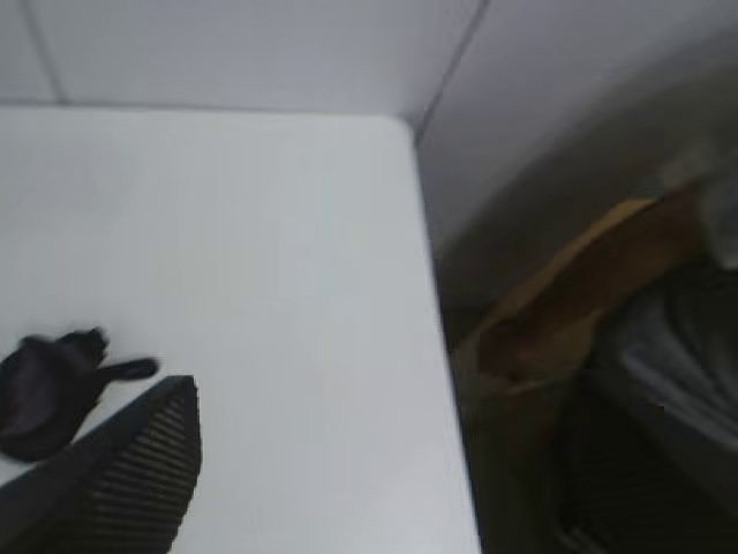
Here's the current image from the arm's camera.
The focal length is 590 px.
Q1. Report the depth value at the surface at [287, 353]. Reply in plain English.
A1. 48.3 cm, roughly.

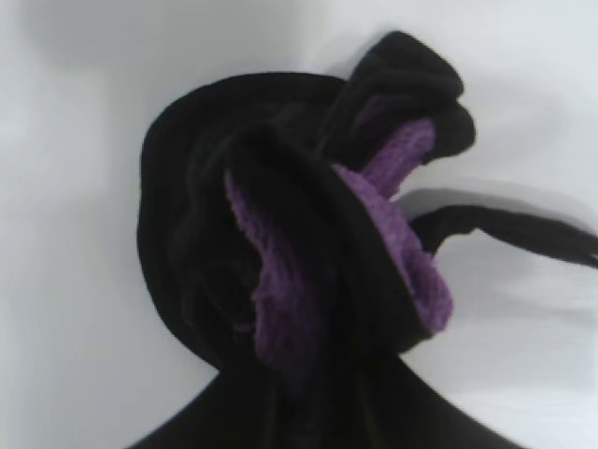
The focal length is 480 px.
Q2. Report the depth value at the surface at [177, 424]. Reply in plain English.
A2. 6.9 cm, roughly.

